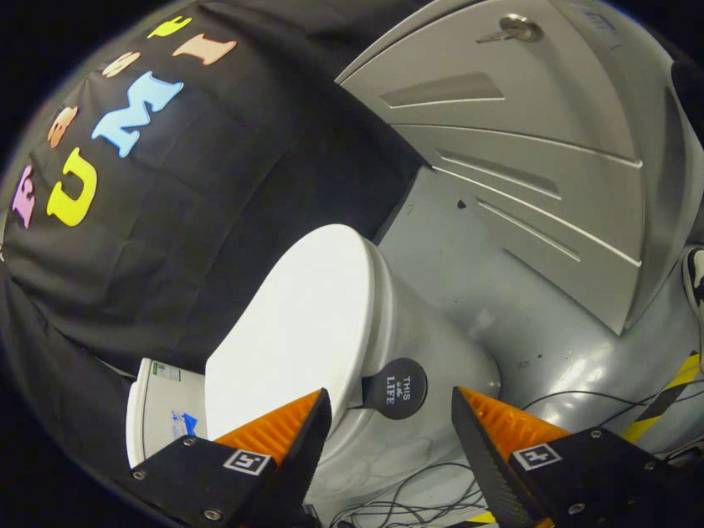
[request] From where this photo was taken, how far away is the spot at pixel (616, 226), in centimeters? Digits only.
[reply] 13.0
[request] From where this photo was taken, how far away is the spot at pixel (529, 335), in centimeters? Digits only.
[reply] 45.6
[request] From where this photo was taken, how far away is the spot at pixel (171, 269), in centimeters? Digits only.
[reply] 84.7
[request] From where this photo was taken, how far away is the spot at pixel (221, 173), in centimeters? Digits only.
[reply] 81.1
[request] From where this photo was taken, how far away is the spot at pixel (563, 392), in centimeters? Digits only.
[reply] 33.1
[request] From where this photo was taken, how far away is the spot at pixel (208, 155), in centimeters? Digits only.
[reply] 77.0
